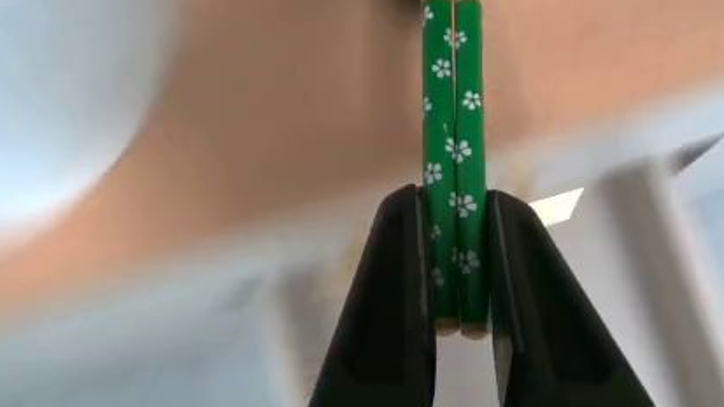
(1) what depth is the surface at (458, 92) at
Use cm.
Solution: The surface at (458, 92) sits about 15.3 cm away.
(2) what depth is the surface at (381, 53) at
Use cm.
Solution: The surface at (381, 53) sits about 20.9 cm away.
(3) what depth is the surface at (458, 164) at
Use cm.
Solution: The surface at (458, 164) sits about 14.7 cm away.
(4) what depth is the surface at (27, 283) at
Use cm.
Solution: The surface at (27, 283) sits about 23.1 cm away.
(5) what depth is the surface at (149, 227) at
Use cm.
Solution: The surface at (149, 227) sits about 22.1 cm away.
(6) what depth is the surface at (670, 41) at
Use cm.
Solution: The surface at (670, 41) sits about 18.4 cm away.
